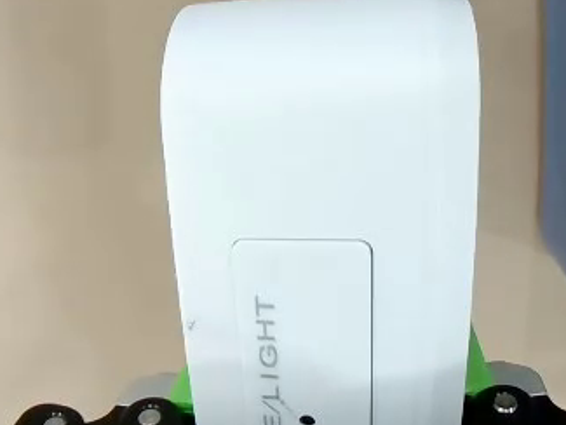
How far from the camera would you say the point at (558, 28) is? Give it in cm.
25 cm

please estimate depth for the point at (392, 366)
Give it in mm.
96 mm

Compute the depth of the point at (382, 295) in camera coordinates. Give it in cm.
9 cm

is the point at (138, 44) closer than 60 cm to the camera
yes

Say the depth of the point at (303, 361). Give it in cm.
10 cm

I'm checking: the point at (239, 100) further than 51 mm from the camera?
yes

